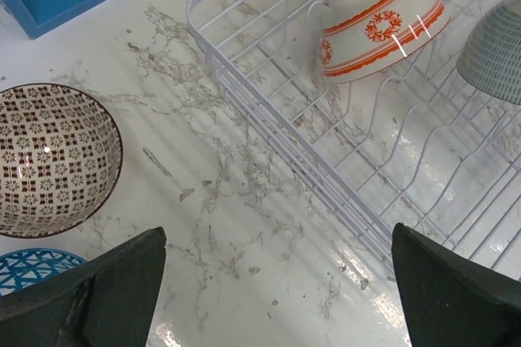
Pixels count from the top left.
Input: Estimate how far the brown patterned bowl located at x=38, y=147 sits to the left or right of the gripper tips.
(A) left 202 millimetres
(B) right 202 millimetres
Output: A
Input: What's the remaining forward stroke to the brown patterned bowl located at x=38, y=147?
(A) 457 millimetres
(B) 264 millimetres
(C) 153 millimetres
(D) 791 millimetres
Output: C
Input: how far ahead along the gripper direction is the rack located at x=404, y=144
(A) 103 millimetres
(B) 211 millimetres
Output: B
Input: How far across, left or right, is the blue bowl located at x=18, y=270 from the jaws?
(A) left 184 millimetres
(B) right 184 millimetres
Output: A
Input: How far must the arm move sideways so the gripper is aligned with the rack located at x=404, y=144?
(A) right 128 millimetres
(B) left 128 millimetres
Output: A
